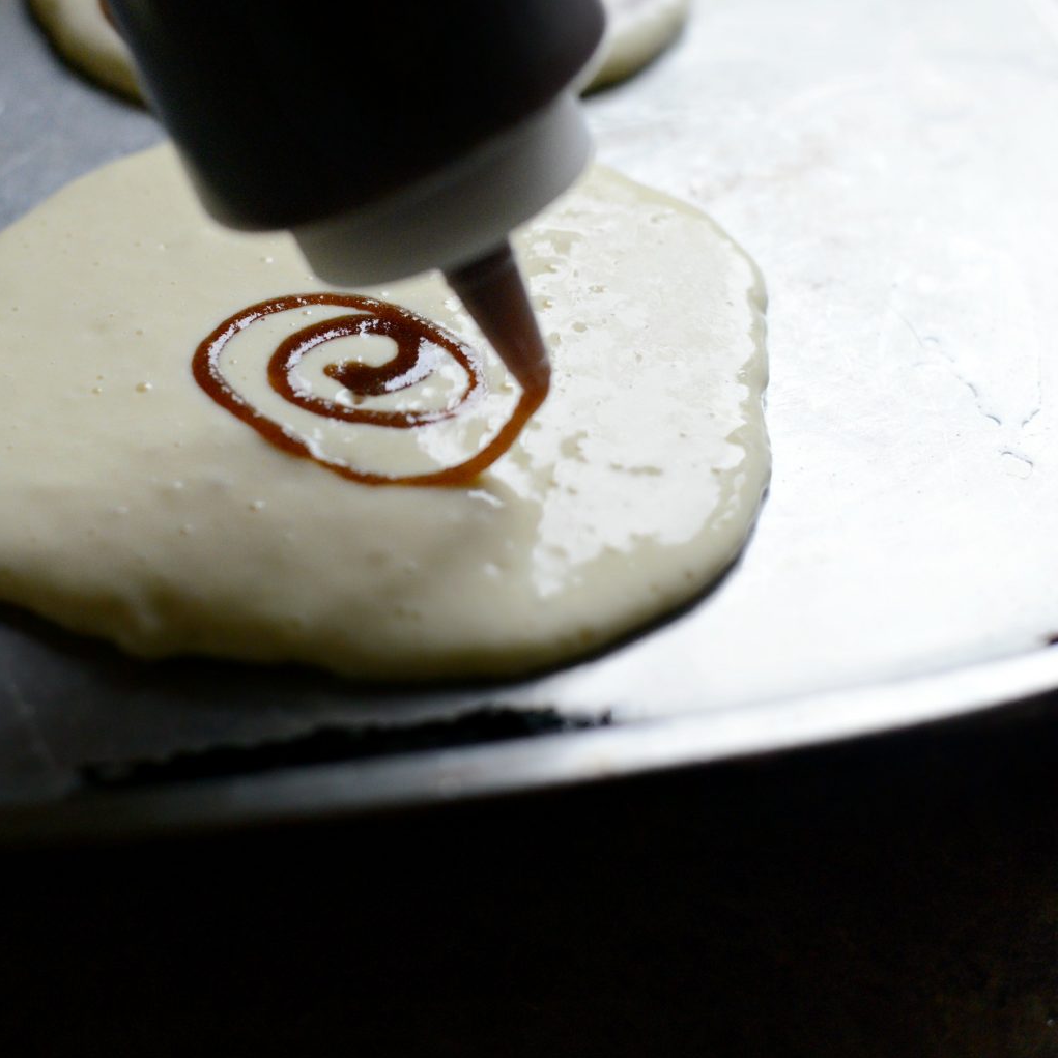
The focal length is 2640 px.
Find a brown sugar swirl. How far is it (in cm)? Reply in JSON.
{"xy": [363, 382], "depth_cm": 44.6}
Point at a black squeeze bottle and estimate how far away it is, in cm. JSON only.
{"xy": [352, 55], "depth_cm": 35.4}
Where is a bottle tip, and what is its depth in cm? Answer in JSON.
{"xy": [505, 314], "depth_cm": 40.4}
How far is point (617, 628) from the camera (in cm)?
40.5
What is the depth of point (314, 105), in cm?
35.8
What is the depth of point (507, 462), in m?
0.432
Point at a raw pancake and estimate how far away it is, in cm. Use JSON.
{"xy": [281, 534], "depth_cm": 41.8}
